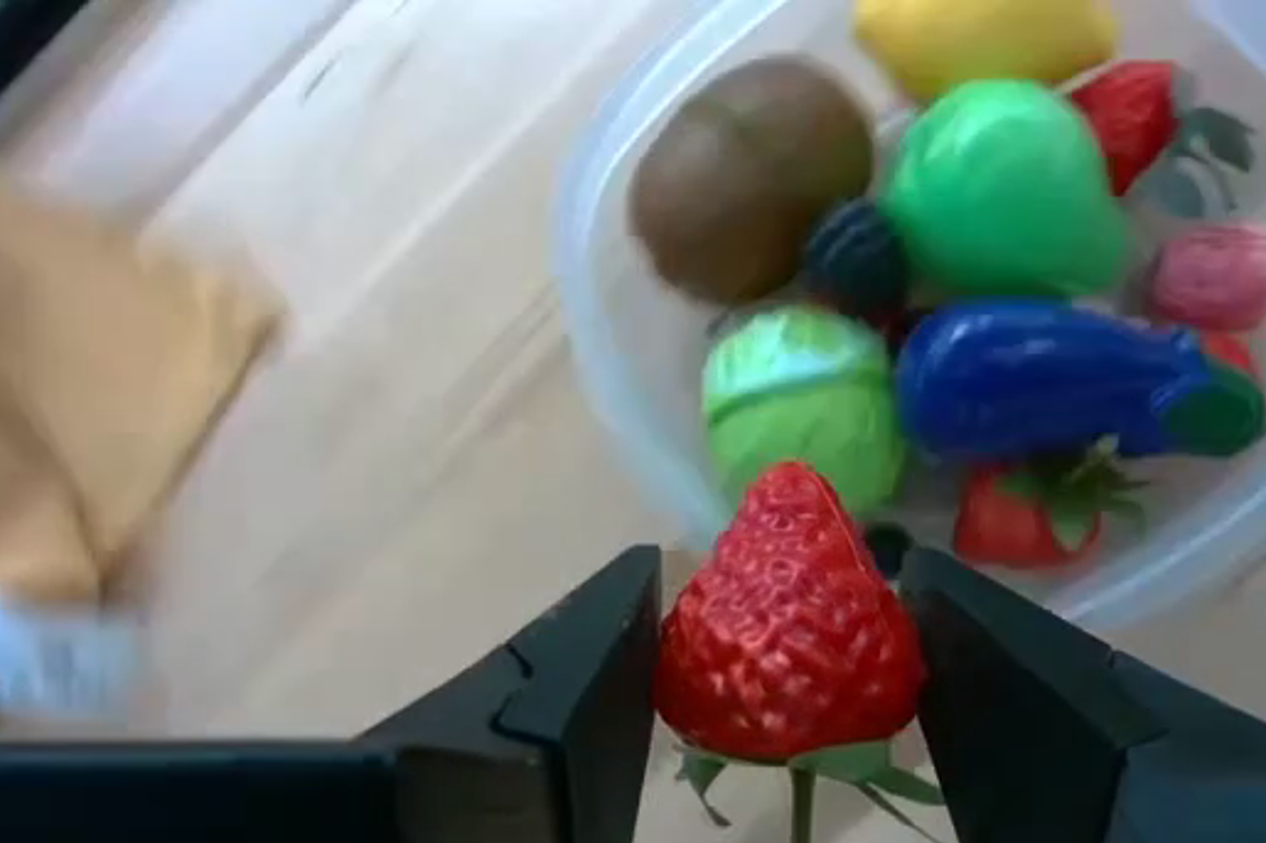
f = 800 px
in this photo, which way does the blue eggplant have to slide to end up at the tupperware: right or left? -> left
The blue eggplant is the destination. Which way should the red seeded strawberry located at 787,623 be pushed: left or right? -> right
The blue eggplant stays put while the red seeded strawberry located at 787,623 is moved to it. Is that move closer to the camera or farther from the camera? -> farther
